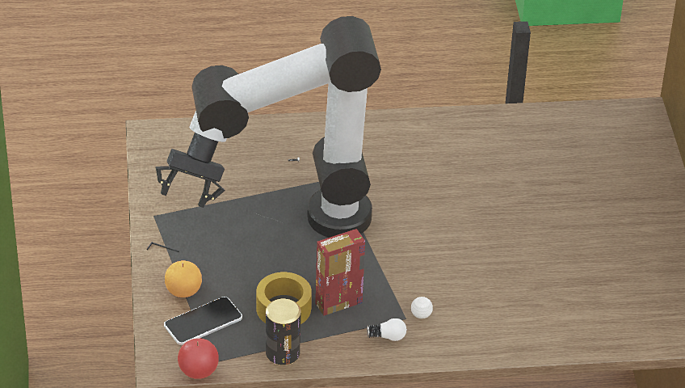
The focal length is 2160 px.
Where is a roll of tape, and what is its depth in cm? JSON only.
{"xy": [283, 288], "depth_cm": 427.1}
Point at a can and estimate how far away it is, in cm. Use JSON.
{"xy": [283, 331], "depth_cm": 407.6}
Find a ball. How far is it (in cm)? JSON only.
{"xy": [422, 307], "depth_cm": 421.8}
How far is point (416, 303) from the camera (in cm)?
422.4
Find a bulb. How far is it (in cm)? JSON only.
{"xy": [388, 330], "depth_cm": 417.5}
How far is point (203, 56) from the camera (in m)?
6.017
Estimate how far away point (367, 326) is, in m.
4.180
